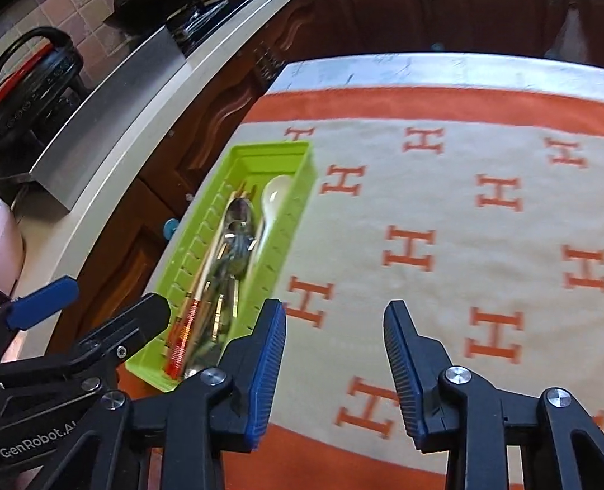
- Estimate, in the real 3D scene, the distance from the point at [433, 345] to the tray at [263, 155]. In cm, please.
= 36.8
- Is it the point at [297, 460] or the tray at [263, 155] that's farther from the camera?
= tray at [263, 155]
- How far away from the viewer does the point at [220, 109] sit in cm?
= 62.5
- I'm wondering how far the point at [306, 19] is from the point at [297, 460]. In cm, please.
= 98.6
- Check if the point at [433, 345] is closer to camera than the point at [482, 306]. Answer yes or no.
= yes
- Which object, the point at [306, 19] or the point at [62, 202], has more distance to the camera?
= point at [306, 19]
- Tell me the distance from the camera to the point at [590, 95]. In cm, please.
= 32.1
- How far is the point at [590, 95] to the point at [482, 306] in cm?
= 36.7
